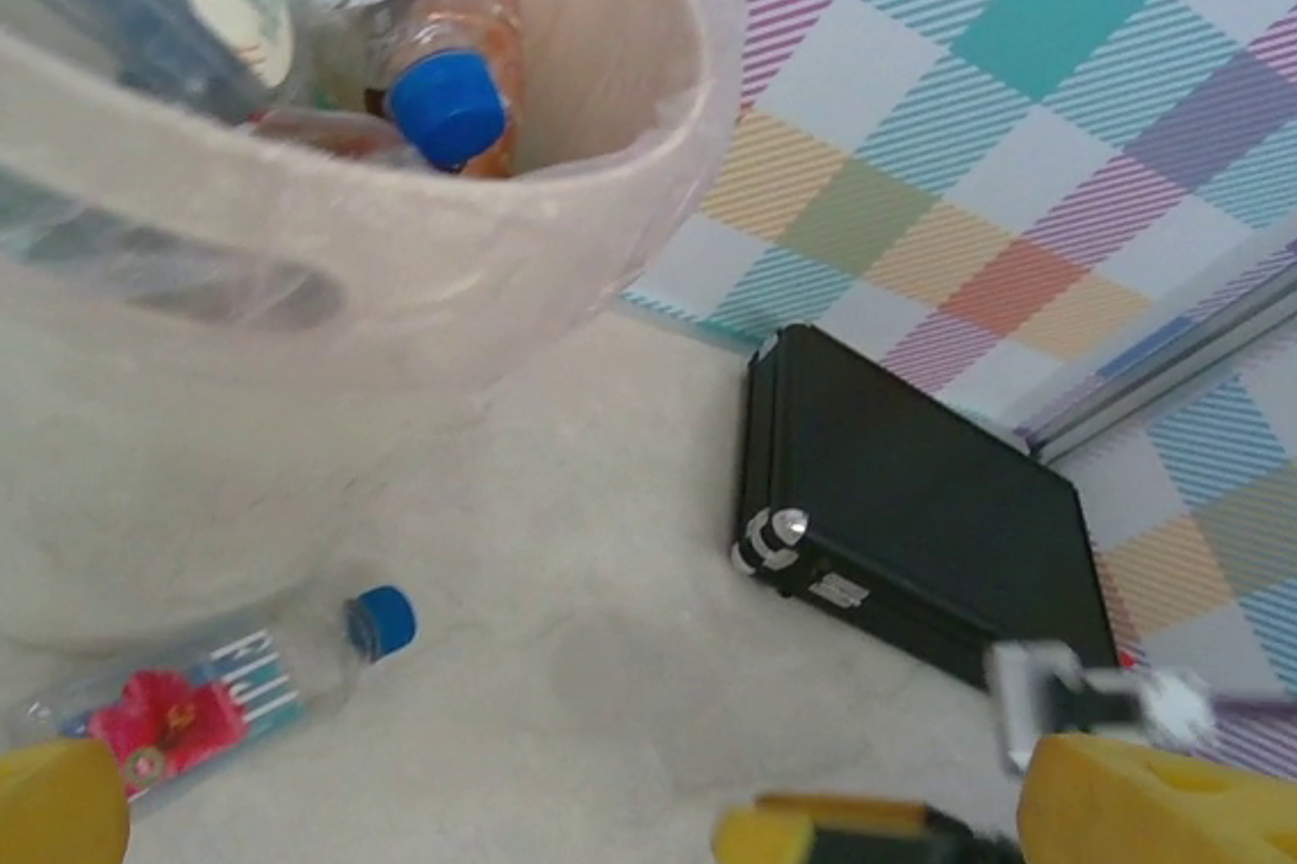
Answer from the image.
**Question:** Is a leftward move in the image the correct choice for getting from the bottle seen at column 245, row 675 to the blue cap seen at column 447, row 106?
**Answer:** no

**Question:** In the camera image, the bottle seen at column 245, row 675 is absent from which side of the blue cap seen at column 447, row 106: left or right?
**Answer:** right

